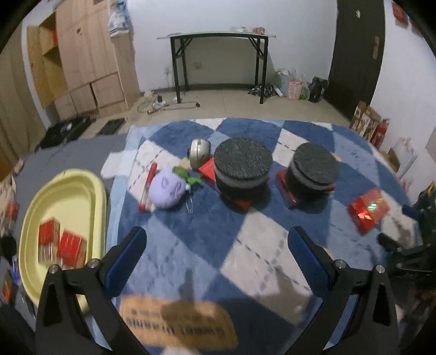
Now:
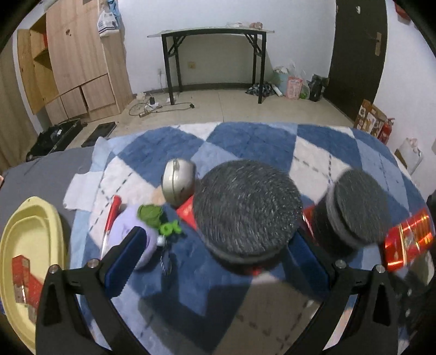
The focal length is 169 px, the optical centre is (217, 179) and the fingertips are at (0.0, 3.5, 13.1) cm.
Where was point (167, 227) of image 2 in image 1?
[192, 179]
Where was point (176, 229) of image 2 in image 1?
[198, 180]
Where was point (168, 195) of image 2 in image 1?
[192, 160]
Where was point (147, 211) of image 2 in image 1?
[179, 169]
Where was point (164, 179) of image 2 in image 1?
[191, 149]
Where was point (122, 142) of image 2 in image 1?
[150, 130]
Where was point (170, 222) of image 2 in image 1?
[194, 177]
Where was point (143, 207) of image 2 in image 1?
[175, 167]
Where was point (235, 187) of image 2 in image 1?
[237, 149]
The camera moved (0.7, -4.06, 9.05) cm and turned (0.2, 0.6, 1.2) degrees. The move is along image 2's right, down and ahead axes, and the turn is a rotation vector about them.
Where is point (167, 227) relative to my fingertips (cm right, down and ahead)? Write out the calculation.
Match in image 1: (192, 179)
Lens distortion: small
With the camera's turn undone = (192, 179) rotated by (-0.2, -0.6, -1.2) degrees = (190, 180)
Disparity in y = 180 − 227 = -47 px
Pixels from centre = 180 − 179 = 1 px
Depth = (focal length × move down − pixels from centre × move ahead) ÷ disparity = (169 × (-4.06) − 1 × 9.05) ÷ (-47) = (-686.14 − 9.05) ÷ (-47) = -695.19 ÷ (-47) = 14.8 cm
Right of the camera ≈ -4.6 cm
Down from the camera ≈ 4.4 cm
Offset = (right, down, depth) − fingertips = (-4.6, 4.4, 14.8) − (0.0, 3.5, 13.1) = (-4.6, 0.9, 1.7) cm
Between the fingers? no
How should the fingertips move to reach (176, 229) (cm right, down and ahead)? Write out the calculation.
Match in image 1: (198, 180)
Lens distortion: small
With the camera's turn undone = (198, 180) rotated by (-0.2, -0.6, -1.2) degrees = (196, 181)
Disparity in y = 181 − 229 = -48 px
Pixels from centre = 181 − 179 = 2 px
Depth = (focal length × move down − pixels from centre × move ahead) ÷ disparity = (169 × (-4.06) − 2 × 9.05) ÷ (-48) = (-686.14 − 18.1) ÷ (-48) = -704.24 ÷ (-48) = 14.7 cm
Right of the camera ≈ -3.7 cm
Down from the camera ≈ 4.5 cm
Offset = (right, down, depth) − fingertips = (-3.7, 4.5, 14.7) − (0.0, 3.5, 13.1) = (-3.7, 1.0, 1.6) cm
Between the fingers? maybe
